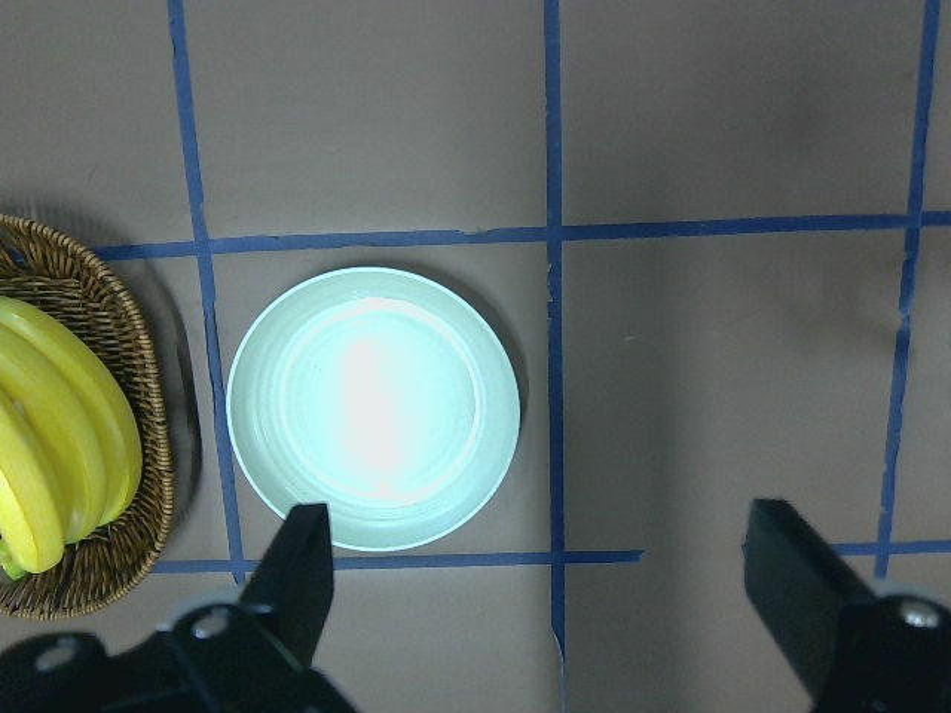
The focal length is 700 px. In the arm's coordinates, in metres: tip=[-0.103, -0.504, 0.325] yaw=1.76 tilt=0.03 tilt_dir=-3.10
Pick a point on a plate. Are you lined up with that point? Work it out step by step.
Plate: at (372, 407)
Going straight down, the gripper lands at: (513, 329)
Error right in the picture ≈ -0.099 m
Error up in the picture ≈ -0.052 m
Picture right, in the arm's axes = (cos(yaw), sin(yaw)) = (cos(1.76), sin(1.76)) = (-0.188, 0.982)
Picture up, in the arm's axes = (-sin(yaw), cos(yaw)) = (-0.982, -0.188)
Move = error right × picture right + error up × picture up = -0.099 × (-0.188, 0.982) + (-0.052) × (-0.982, -0.188) = (0.070, -0.087) m
Goal = tip + move = (-0.103, -0.504) + (0.070, -0.087) = (-0.033, -0.591) m
Length of the move = √(0.070² + (-0.087)²) = 0.112 m
Lined up (within 0.02 m)? 0.112 ≥ 0.02, so no
